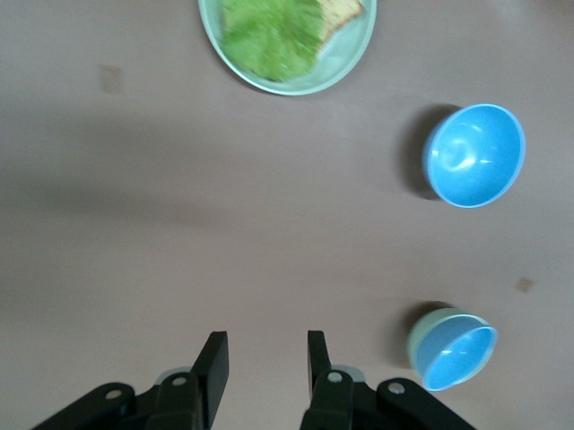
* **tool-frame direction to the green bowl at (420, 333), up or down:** down
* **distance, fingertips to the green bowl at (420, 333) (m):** 0.438
